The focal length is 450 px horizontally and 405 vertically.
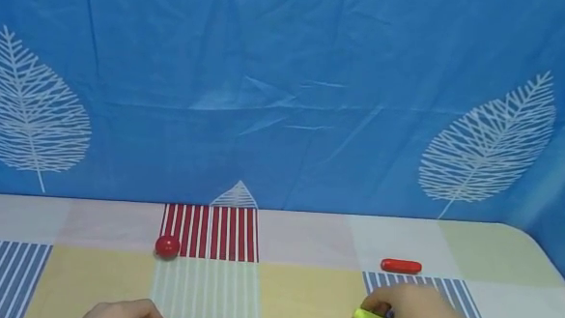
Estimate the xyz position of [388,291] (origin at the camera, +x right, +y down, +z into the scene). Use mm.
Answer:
(120, 167, 528)

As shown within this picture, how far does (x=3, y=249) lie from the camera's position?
548 millimetres

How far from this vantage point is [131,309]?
420 mm

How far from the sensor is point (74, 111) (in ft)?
1.84

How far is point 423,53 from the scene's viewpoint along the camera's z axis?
60.2cm

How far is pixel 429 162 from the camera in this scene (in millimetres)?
702

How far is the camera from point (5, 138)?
56.8cm

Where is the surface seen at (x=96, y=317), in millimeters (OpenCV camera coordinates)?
(-179, 170, 400)

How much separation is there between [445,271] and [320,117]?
0.30 meters

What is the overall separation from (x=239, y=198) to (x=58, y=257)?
0.29 m

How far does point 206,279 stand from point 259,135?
0.753 feet

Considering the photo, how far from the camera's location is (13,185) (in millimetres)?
625

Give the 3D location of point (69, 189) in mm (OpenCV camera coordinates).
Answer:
(-319, 46, 642)

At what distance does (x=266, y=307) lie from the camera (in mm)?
566

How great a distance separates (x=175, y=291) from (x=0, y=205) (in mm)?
313

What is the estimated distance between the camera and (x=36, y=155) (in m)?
0.59

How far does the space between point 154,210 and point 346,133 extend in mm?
301
